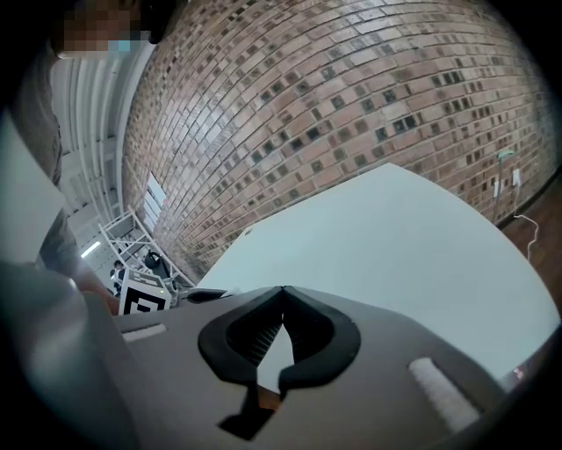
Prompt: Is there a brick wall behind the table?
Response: Yes, there is a brick wall behind the table.

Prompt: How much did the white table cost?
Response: The photo doesn't show what the table cost, so I can't tell.

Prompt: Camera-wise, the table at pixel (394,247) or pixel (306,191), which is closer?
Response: table at pixel (394,247)

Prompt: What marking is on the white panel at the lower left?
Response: A black-and-white square marker pattern

